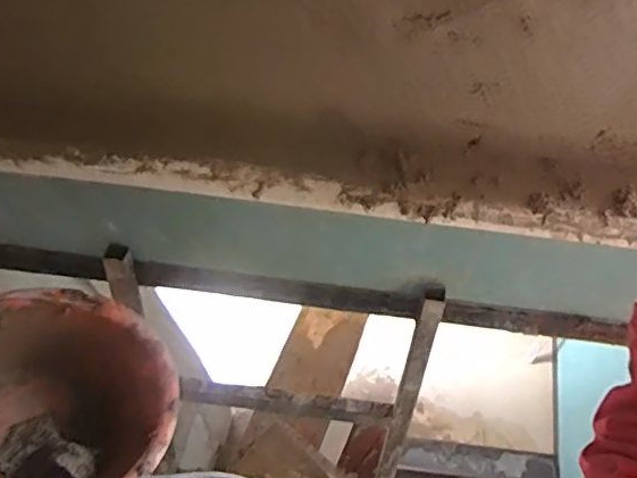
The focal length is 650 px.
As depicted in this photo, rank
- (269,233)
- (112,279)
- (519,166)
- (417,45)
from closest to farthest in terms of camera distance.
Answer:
(417,45) < (519,166) < (269,233) < (112,279)

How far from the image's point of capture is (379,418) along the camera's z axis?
1.253 metres

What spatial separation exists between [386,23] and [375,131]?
140 millimetres

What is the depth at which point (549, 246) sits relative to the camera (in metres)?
0.990

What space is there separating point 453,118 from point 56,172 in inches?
15.82

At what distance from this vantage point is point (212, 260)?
3.605ft

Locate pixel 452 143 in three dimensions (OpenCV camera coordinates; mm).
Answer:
(132, -94, 629)

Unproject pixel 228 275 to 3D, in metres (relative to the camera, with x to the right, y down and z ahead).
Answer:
(-0.152, 0.062, 1.120)

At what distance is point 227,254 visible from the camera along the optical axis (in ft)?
3.536

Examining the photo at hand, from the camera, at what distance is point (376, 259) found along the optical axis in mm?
1033

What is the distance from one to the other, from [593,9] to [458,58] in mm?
111

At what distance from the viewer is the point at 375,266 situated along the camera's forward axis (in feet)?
3.433

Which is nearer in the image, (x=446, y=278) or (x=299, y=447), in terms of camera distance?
(x=446, y=278)

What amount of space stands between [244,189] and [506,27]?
294mm

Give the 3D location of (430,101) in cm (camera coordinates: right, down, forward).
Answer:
(10.4, -12.6, 58.9)

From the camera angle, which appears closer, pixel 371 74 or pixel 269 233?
pixel 371 74

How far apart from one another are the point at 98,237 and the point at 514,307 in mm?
708

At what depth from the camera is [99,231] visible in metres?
1.094

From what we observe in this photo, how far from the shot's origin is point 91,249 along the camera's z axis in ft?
3.699

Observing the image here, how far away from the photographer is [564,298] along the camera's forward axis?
41.11 inches

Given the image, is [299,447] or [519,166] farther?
[299,447]

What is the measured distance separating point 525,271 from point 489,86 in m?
0.533

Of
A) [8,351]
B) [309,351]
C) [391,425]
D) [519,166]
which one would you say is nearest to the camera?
[519,166]
